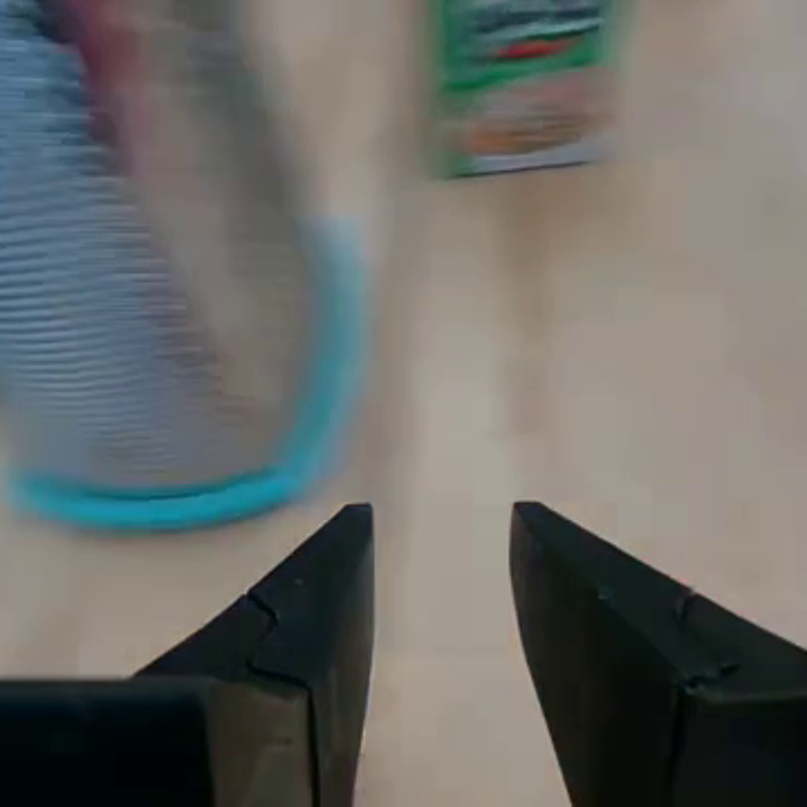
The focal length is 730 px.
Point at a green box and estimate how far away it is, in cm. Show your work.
Location: (523, 48)
Opposite edges: (438, 88), (606, 88)
Span in the image = 606 - 438 = 168 px
Actual span ≈ 7.1 cm
Depth = focal length × actual span / span in the image = 730 × 7.1 / 168 = 30.9 cm
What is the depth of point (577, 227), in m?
0.303
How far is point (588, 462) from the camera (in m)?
0.233
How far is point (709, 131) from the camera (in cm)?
33.5
